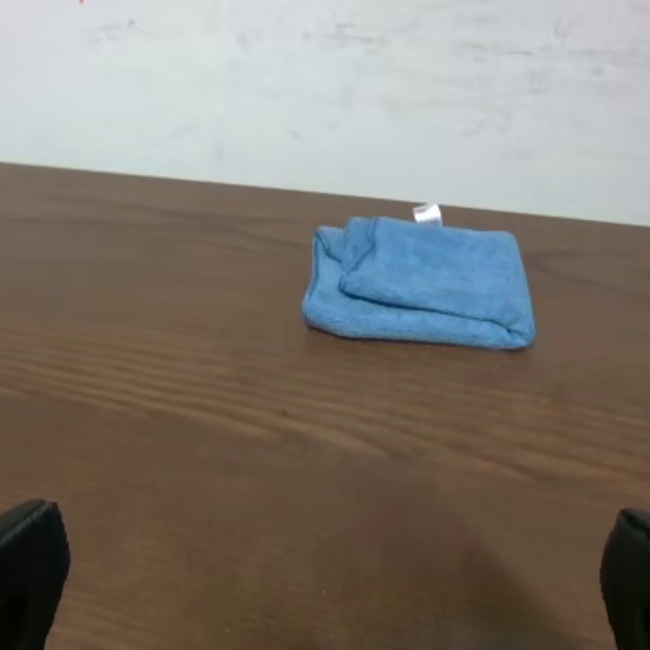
1. What left-right shift would put the TCP in line with the blue cloth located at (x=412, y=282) in centimeters? Roughly is fine. Digits only. Use signs: + is right.
6
2. How far ahead of the fingertips is the blue cloth, measured along the gripper's pointing direction in centimeters? Roughly is fine. Digits only.
32
